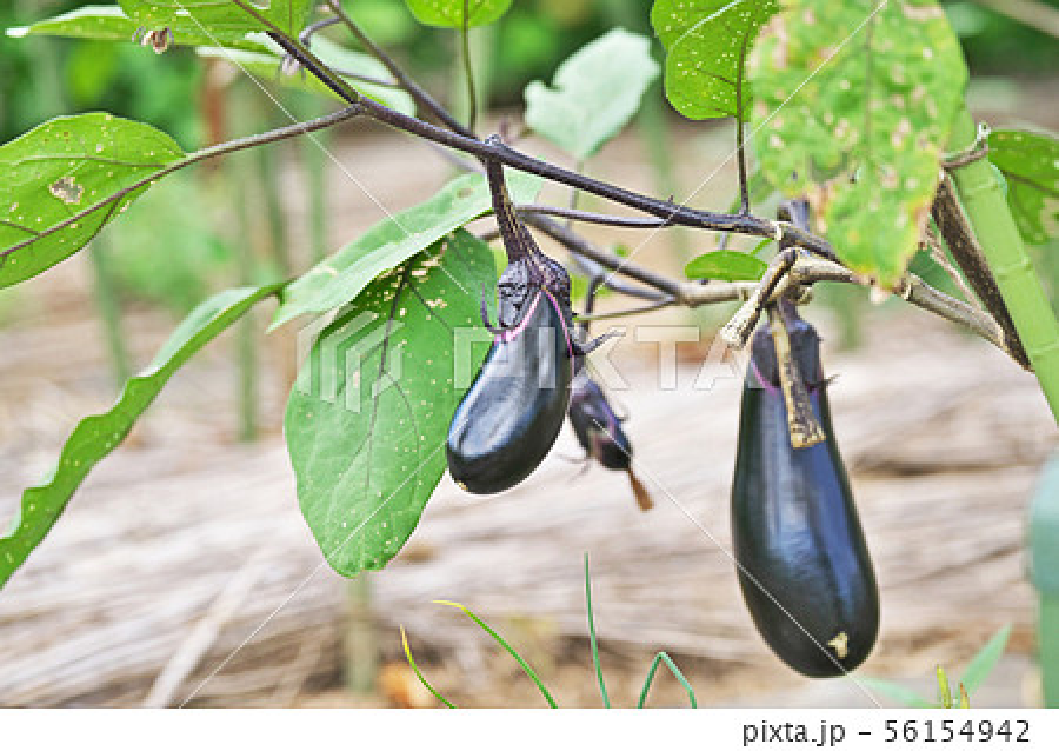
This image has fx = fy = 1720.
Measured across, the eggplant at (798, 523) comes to 5 cm.
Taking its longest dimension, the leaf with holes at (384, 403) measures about 14 cm.
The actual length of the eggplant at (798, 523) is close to 14 cm.
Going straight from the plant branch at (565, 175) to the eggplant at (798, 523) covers 18 cm.
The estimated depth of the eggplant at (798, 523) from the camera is 68 cm.
